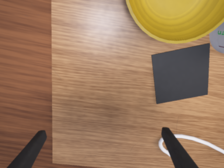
Query: In 3D, how far are the fingertips from the tile?
Result: Approx. 0.152 meters
